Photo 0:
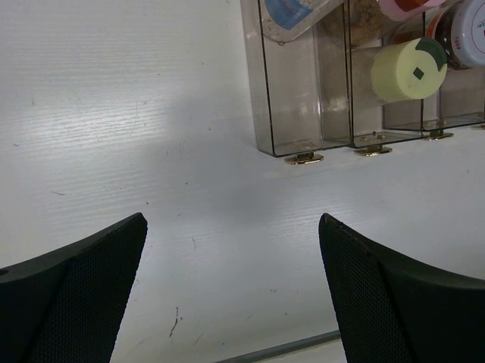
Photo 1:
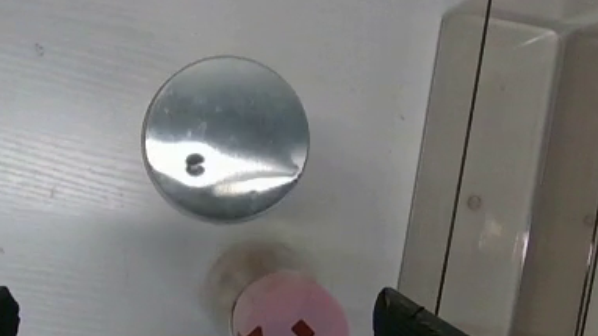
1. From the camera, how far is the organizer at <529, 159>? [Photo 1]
Maybe 37.5 centimeters.
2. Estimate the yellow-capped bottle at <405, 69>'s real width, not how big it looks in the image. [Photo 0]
Somewhere near 4.6 centimeters.
